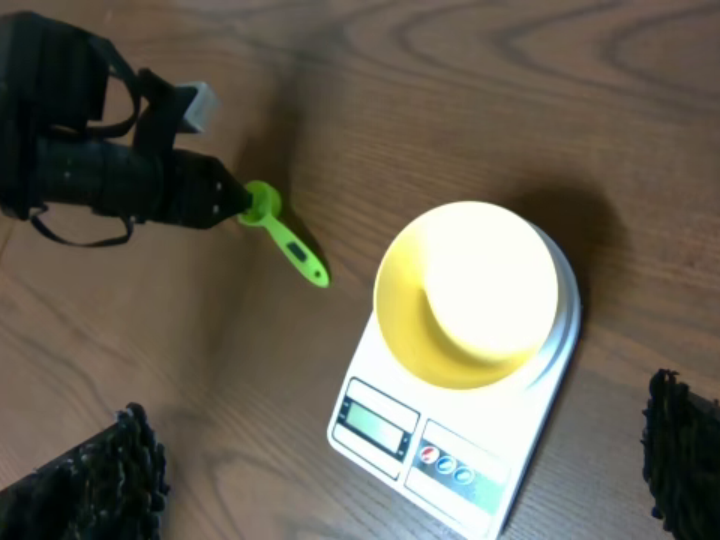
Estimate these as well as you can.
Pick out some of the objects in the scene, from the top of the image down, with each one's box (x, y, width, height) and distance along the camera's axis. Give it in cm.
- yellow bowl: [374, 201, 184, 189], 33.9 cm
- white kitchen scale: [327, 230, 253, 308], 33.8 cm

